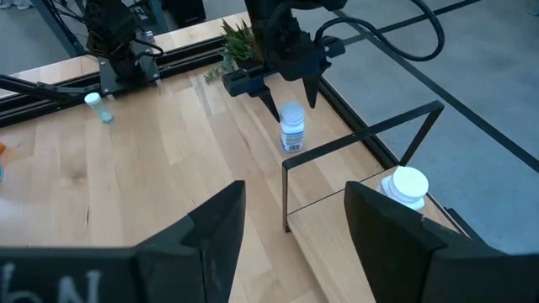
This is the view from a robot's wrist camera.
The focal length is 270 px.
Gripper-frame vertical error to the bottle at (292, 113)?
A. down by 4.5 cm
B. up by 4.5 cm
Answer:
A
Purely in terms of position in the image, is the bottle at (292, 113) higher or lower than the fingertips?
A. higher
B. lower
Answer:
A
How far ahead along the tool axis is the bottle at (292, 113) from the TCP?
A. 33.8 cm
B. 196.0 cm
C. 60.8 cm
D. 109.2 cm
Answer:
A
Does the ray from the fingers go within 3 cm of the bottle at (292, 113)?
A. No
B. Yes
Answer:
A
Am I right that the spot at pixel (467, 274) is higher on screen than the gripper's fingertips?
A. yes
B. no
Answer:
B
